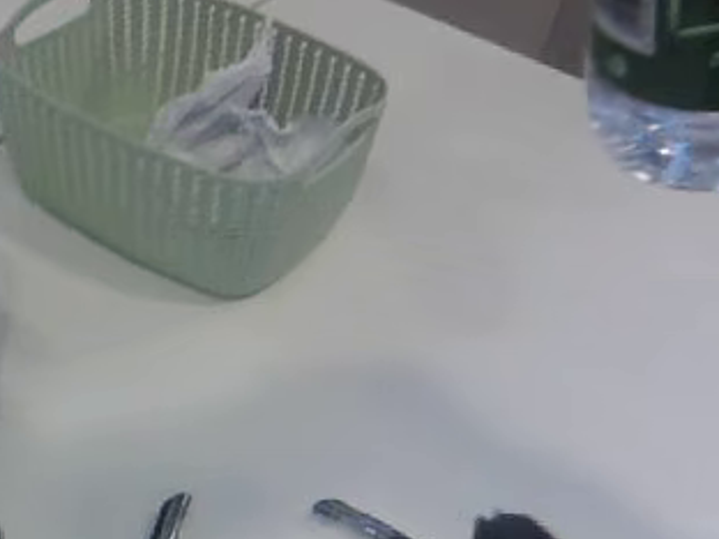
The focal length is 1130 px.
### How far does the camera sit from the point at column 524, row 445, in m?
0.584 m

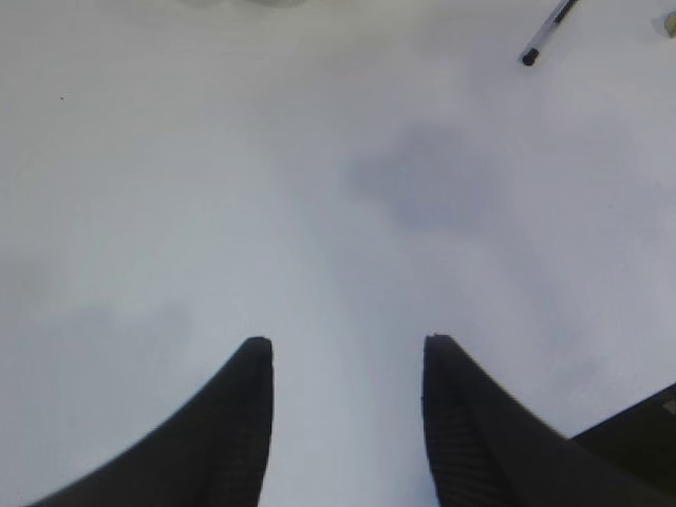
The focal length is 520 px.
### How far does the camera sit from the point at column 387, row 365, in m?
0.331 m

